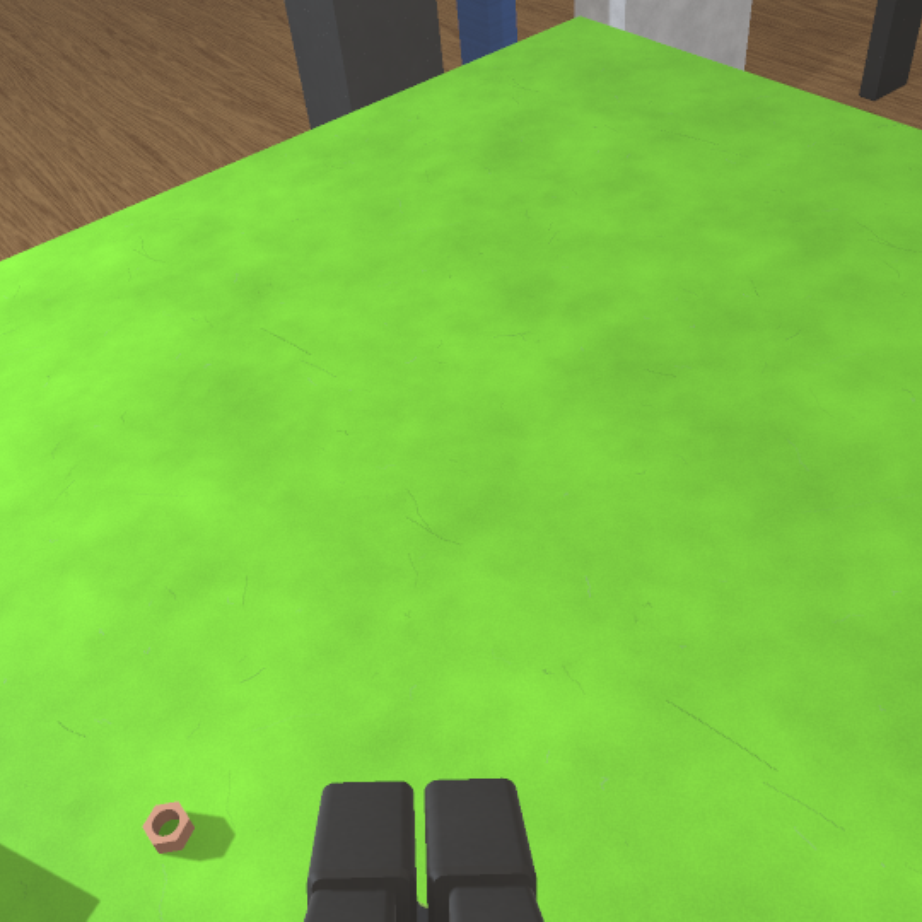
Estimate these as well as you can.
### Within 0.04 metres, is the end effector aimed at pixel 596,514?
no

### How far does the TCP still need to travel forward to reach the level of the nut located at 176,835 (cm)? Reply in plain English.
Only counting the approach direction, the nut located at 176,835 is forward of the fingertip plane by 18.6 centimetres.

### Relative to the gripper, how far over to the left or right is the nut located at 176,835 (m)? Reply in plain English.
Lining my fingers up with the nut located at 176,835 takes a sideways move of 0.071 metres left.

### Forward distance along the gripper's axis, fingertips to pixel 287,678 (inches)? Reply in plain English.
Only counting the approach direction, pixel 287,678 is forward of the fingertip plane by 9.3 inches.

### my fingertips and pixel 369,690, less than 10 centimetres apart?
no

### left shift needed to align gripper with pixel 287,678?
yes

